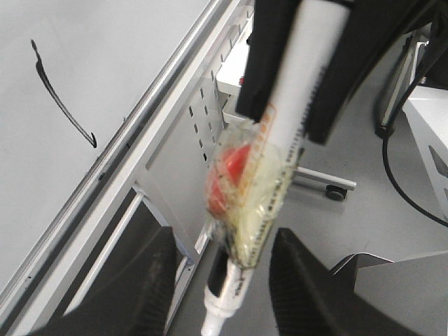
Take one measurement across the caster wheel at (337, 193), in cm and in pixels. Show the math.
Actual size ≈ 6.4 cm
Opposite edges: (326, 190), (345, 196)
Size in the image = √((345 - 326)² + (196 - 190)²) = 20 px
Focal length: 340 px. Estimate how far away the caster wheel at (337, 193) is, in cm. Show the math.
Depth = focal length · actual size / size in the image = 340 · 6.4 / 20 = 108.8 cm
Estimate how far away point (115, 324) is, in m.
0.062
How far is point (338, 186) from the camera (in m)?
1.167
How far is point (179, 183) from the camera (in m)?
0.551
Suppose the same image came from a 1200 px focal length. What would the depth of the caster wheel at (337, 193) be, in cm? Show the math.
Depth = focal length · actual size / size in the image = 1200 · 6.4 / 20 = 384.0 cm
